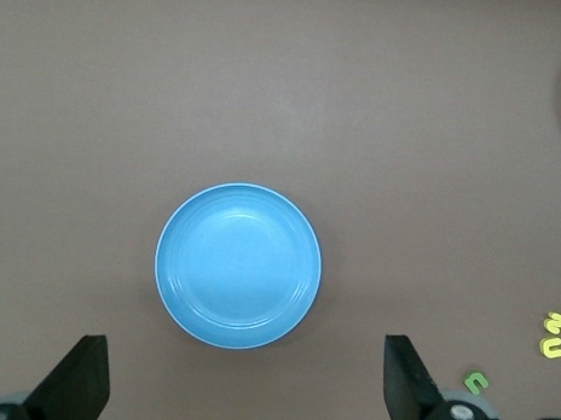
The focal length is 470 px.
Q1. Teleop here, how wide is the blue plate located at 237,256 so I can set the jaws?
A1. ~0.198 m.

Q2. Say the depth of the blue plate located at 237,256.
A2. ~0.575 m.

